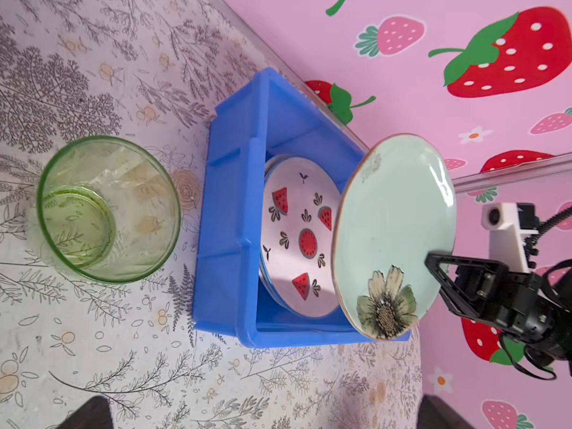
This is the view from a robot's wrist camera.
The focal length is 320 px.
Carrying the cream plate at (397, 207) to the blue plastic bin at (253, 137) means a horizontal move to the left in the frame.
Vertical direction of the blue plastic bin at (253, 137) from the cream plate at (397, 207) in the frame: up
